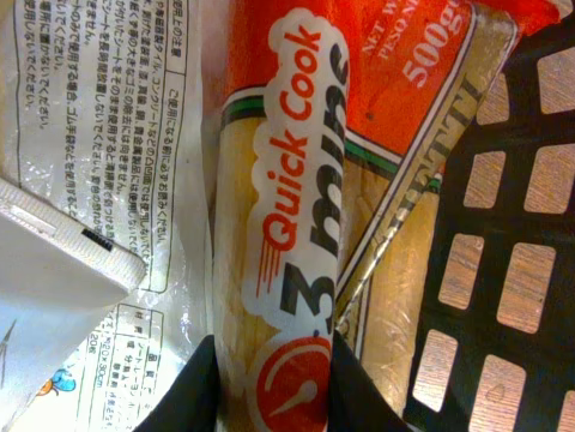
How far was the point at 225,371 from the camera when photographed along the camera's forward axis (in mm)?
76

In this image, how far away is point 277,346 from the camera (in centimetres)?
7.1

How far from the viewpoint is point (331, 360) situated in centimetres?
7.8

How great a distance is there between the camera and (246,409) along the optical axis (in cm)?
7.2

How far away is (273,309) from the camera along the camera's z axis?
7.0 cm

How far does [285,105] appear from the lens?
0.070 metres

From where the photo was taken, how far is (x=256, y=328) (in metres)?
0.071

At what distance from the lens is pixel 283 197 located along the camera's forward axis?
2.77 inches

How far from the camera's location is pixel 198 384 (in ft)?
0.228
